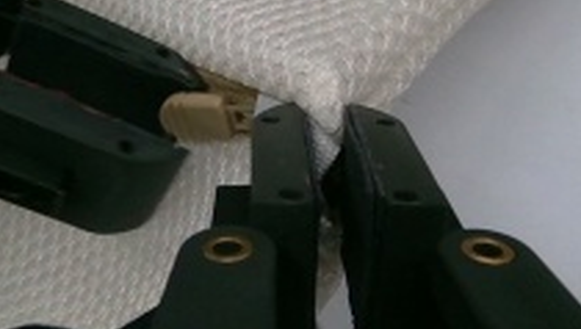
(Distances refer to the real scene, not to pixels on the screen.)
How far is the point at (x=233, y=275) away from the point at (x=48, y=106)? Answer in a sentence. A straight line from the point at (x=233, y=275) to the point at (x=48, y=106) would be 1.7 inches long.
I need to know which of the point at (x=145, y=81) and the point at (x=397, y=172) is farther from the camera. Answer in a sentence. Measured from the camera, the farther of the point at (x=145, y=81) and the point at (x=397, y=172) is the point at (x=145, y=81).
Estimate, in the real 3D scene, the distance from the point at (x=78, y=117) to the point at (x=145, y=81). Answer in a sentence. The 3D distance between the point at (x=78, y=117) and the point at (x=145, y=81) comes to 1.0 inches.
What distance is the point at (x=233, y=275) from the camera at? Answer in a sentence. The scene depth at the point at (x=233, y=275) is 2.6 inches.
How long would a straight line from the point at (x=186, y=20) to the point at (x=416, y=42) be? Answer in a sentence. A straight line from the point at (x=186, y=20) to the point at (x=416, y=42) would be 2.0 inches long.
Taking 2 inches as the threshold, is the point at (x=186, y=20) beyond it from the camera? yes
